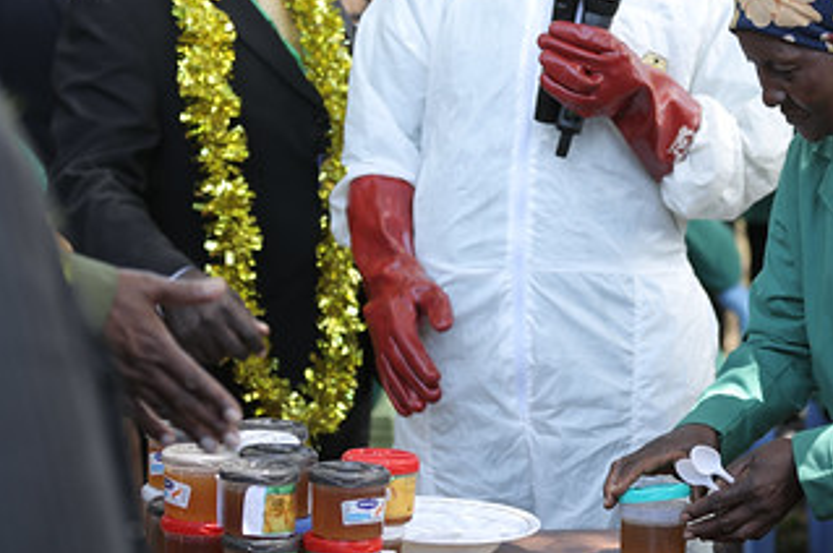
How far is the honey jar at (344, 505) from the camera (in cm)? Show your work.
Edges: (349, 461), (349, 541)
True size ≈ 13.0 cm
Size in pixels = 541 − 461 = 80 px
Focal length ≈ 1850 px
Distance from the camera = focal length × true size / size in pixels = 1850 × 13.0 / 80 = 300.6 cm
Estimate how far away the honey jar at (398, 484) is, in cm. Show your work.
Edges: (341, 458), (418, 459)
True size ≈ 13.9 cm
Size in pixels = √((418 − 341)² + (459 − 458)²) = 77 px
Distance from the camera = focal length × true size / size in pixels = 1850 × 13.9 / 77 = 334.0 cm
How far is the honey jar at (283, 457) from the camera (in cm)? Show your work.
Edges: (244, 446), (308, 530)
True size ≈ 17.8 cm
Size in pixels = √((308 − 244)² + (530 − 446)²) = 106 px
Distance from the camera = focal length × true size / size in pixels = 1850 × 17.8 / 106 = 310.7 cm
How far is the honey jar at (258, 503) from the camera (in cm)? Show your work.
Edges: (255, 461), (255, 538)
True size ≈ 12.6 cm
Size in pixels = 538 − 461 = 77 px
Distance from the camera = focal length × true size / size in pixels = 1850 × 12.6 / 77 = 302.7 cm
